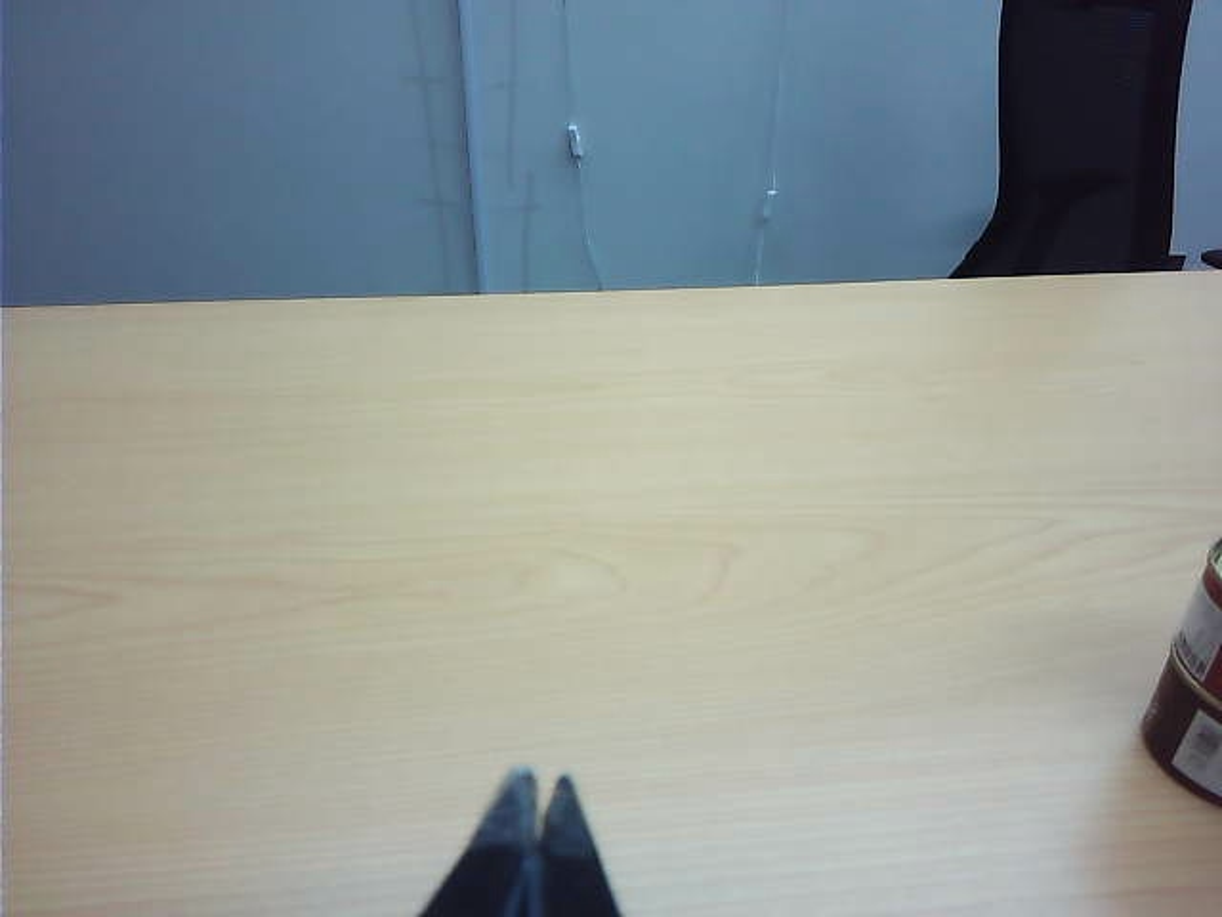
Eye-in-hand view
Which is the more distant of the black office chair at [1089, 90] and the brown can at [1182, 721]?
the black office chair
